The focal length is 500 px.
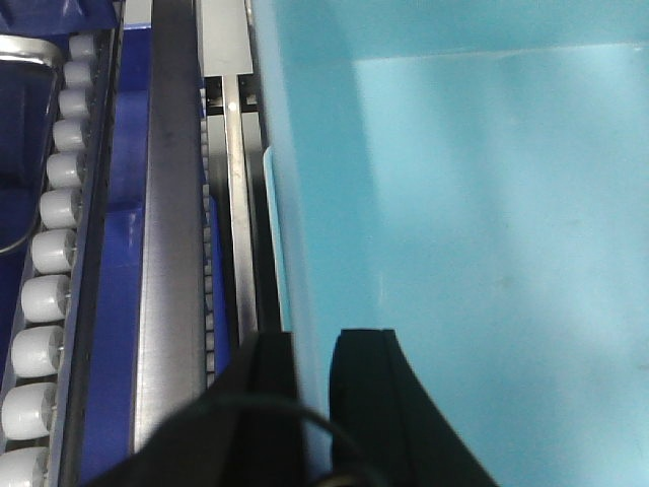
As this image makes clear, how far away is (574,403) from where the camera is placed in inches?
7.51

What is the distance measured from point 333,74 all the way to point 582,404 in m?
0.173

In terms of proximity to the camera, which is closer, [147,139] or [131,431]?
[131,431]

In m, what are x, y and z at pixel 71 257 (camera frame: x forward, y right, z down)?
(0.363, -0.173, 0.026)

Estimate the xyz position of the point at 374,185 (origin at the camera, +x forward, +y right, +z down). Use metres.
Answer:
(0.213, 0.027, -0.016)

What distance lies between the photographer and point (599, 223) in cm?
20.7

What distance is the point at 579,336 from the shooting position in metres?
0.203

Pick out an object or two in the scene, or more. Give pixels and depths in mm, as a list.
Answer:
- bin (487,254): 201 mm

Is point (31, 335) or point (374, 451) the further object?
point (31, 335)

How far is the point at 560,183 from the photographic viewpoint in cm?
21.0

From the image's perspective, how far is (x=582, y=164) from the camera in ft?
0.698

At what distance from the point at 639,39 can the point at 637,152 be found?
0.055 m

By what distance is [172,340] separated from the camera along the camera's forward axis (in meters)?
0.290

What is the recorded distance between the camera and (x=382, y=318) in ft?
0.634

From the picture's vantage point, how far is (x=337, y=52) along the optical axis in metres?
0.229

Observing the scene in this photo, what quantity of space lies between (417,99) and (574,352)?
122mm

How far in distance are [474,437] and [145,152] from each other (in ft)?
0.920
